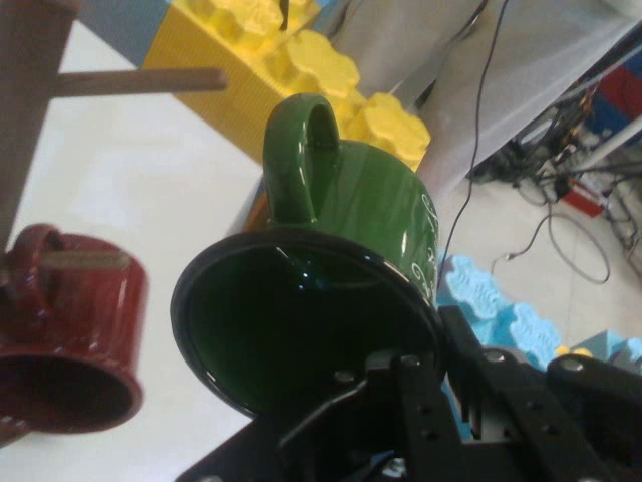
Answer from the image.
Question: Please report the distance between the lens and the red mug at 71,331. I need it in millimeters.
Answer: about 318 millimeters

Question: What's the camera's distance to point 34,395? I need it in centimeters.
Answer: about 37.1 centimeters

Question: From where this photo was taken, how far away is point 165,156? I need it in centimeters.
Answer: about 57.9 centimeters

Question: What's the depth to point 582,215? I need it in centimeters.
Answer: about 224.6 centimeters

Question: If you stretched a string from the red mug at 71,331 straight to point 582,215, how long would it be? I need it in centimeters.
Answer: about 221.6 centimeters

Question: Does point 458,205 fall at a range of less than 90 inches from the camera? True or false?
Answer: true

